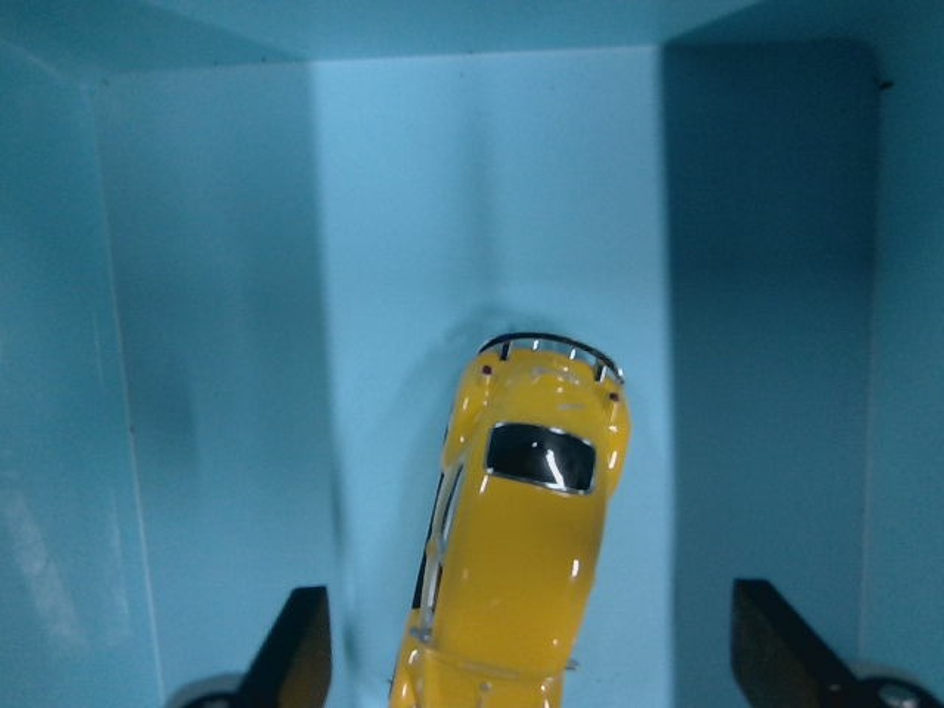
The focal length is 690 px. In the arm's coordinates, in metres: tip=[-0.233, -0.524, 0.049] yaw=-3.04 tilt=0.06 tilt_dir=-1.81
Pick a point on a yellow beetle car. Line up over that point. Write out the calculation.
Yellow beetle car: at (539, 427)
Spot straight below the gripper: (523, 591)
Error right in the image ≈ 0.005 m
Error up in the image ≈ 0.040 m
Image right, in the arm's axes = (cos(yaw), sin(yaw)) = (cos(-3.04), sin(-3.04)) = (-0.995, -0.101)
Image up, in the arm's axes = (-sin(yaw), cos(yaw)) = (0.101, -0.995)
Move = error right × image right + error up × image up = 0.005 × (-0.995, -0.101) + 0.040 × (0.101, -0.995) = (-0.001, -0.040) m
Target = tip + move = (-0.233, -0.524) + (-0.001, -0.040) = (-0.234, -0.564) m
Distance to move = √((-0.001)² + (-0.040)²) = 0.040 m
Lined up before moving (within 0.02 m)? 0.040 ≥ 0.02, so no
